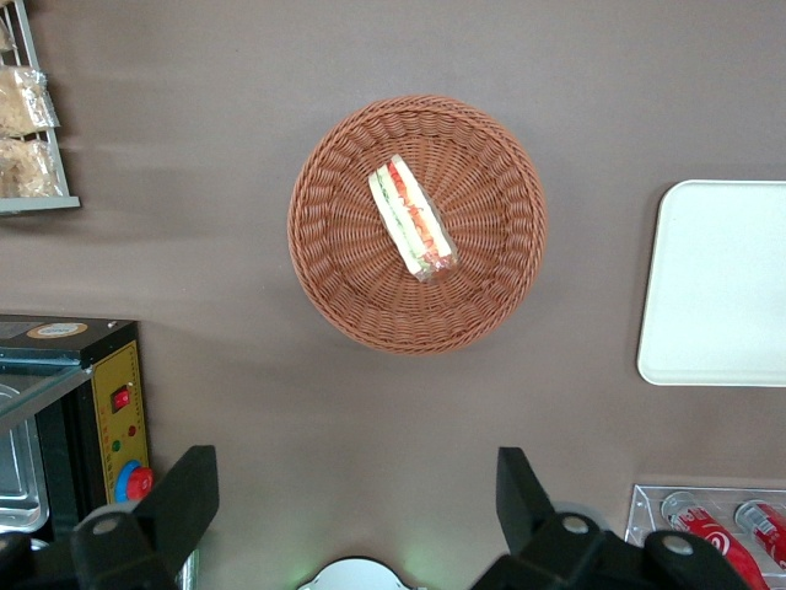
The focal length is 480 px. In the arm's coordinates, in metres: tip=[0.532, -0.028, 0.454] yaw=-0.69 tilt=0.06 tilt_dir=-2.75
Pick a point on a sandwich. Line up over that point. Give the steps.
Sandwich: pixel (410, 221)
Where the gripper would land: (394, 266)
Gap right in the image ~ 0.020 m
Gap up in the image ~ 0.059 m
Image right, in the arm's axes = (cos(yaw), sin(yaw)) = (cos(-0.69), sin(-0.69)) = (0.771, -0.637)
Image up, in the arm's axes = (-sin(yaw), cos(yaw)) = (0.637, 0.771)
Move = gap right * image right + gap up * image up = 0.020 * (0.771, -0.637) + 0.059 * (0.637, 0.771) = (0.053, 0.033) m
Target = tip + move = (0.532, -0.028) + (0.053, 0.033) = (0.585, 0.005) m
Distance to move = sqrt(0.053**2 + 0.033**2) = 0.062 m
Lined up already (within 0.02 m)? 0.062 >= 0.02, so no
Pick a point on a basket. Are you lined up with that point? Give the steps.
Basket: pixel (332, 272)
Where the gripper would land: (394, 266)
Gap right in the image ~ -0.077 m
Gap up in the image ~ -0.006 m
Image right, in the arm's axes = (cos(yaw), sin(yaw)) = (cos(-0.69), sin(-0.69)) = (0.771, -0.637)
Image up, in the arm's axes = (-sin(yaw), cos(yaw)) = (0.637, 0.771)
Move = gap right * image right + gap up * image up = -0.077 * (0.771, -0.637) + (-0.006) * (0.637, 0.771) = (-0.063, 0.044) m
Target = tip + move = (0.532, -0.028) + (-0.063, 0.044) = (0.469, 0.016) m
Distance to move = sqrt((-0.063)**2 + 0.044**2) = 0.077 m
Lined up (within 0.02 m)? 0.077 >= 0.02, so no
